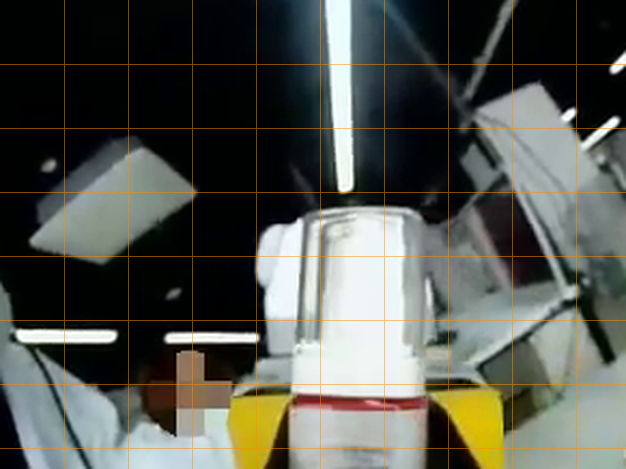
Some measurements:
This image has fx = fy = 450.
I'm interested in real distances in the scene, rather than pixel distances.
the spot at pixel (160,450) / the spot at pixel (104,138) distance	2.66 m
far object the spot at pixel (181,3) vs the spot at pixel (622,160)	The spot at pixel (622,160)
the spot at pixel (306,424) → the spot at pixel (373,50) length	3.14 m
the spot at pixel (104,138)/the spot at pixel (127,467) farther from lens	The spot at pixel (104,138)
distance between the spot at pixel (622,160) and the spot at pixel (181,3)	3.78 m
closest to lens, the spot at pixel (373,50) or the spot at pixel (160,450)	The spot at pixel (160,450)
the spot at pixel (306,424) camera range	0.09 m
